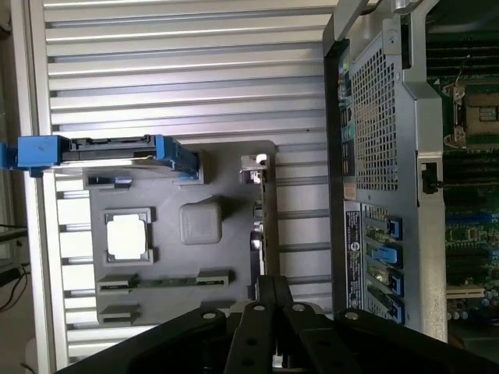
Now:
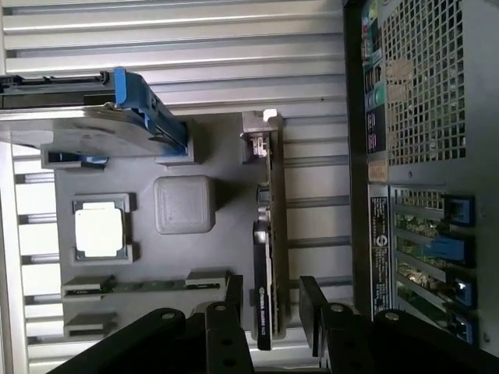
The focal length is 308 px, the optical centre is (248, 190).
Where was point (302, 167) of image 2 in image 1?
[291, 185]
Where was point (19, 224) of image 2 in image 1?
[59, 231]
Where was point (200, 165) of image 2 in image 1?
[208, 185]
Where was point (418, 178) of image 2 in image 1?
[374, 200]
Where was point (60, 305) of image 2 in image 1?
[93, 298]
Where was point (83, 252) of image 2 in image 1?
[113, 256]
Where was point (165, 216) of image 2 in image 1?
[188, 232]
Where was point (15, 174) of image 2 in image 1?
[56, 192]
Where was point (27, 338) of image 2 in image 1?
[66, 325]
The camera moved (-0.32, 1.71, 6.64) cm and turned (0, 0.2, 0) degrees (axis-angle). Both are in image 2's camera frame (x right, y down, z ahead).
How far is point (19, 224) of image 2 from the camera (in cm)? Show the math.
Match in image 1: (59, 231)
Lens distortion: small
Without the rotation = (59, 231) rotated by (0, -0.2, 0) degrees = (58, 231)
Parallax in x = 58 - 19 = 39 px
Pixels from centre = 58 - 248 = -190 px
Depth = (focal length × move right - pixels from centre × move ahead) / parallax = (308 × (-0.32) - (-190) × 6.64) / 39 = (-98.56 - (-1261.6)) / 39 = 1163.04 / 39 = 29.8 cm
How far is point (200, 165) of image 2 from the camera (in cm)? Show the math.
Match in image 1: (208, 185)
Lens distortion: small
Without the rotation = (208, 185) rotated by (0, -0.2, 0) degrees = (207, 185)
Parallax in y = 185 - 165 = 20 px
Pixels from centre = 185 - 190 = -5 px
Depth = (focal length × move down - pixels from centre × move ahead) / parallax = (308 × 1.71 - (-5) × 6.64) / 20 = (526.68 - (-33.2)) / 20 = 559.88 / 20 = 28.0 cm
